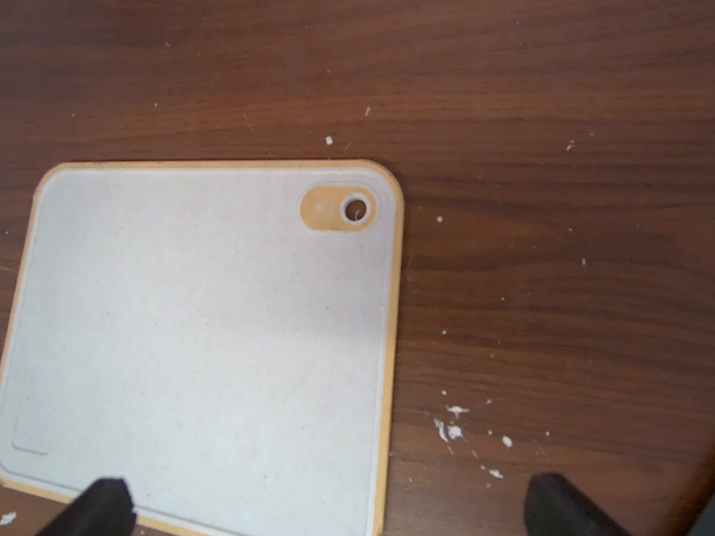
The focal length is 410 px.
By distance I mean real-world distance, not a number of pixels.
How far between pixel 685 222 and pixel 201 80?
286mm

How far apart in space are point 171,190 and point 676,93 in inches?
11.20

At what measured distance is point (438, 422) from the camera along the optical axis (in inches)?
8.35

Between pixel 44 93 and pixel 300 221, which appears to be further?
pixel 44 93

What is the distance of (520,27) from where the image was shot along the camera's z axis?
0.778 ft

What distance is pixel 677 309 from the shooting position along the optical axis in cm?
20.5

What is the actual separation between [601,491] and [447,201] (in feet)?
0.470

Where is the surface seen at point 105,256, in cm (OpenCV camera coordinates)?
(-17.2, -0.7, 25.6)

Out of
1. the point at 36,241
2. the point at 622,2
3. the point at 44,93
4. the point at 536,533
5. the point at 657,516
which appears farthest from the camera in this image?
the point at 44,93

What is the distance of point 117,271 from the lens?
252 mm

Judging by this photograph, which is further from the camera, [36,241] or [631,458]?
[36,241]

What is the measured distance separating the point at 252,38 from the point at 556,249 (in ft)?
0.736

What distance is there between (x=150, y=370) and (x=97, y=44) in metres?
0.240

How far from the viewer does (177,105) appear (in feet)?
0.879

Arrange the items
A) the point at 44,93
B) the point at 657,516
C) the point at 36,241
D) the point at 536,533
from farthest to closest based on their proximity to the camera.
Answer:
the point at 44,93
the point at 36,241
the point at 657,516
the point at 536,533

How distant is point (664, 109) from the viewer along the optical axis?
219mm

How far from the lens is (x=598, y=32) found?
0.230 meters

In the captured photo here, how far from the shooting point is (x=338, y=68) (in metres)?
0.252

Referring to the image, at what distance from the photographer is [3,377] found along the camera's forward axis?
256 mm

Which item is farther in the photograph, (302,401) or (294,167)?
(294,167)

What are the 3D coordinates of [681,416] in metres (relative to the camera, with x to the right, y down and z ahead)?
(0.140, 0.060, 0.198)

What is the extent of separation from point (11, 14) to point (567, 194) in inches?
17.75

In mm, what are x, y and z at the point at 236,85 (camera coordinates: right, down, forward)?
(-83, -115, 263)
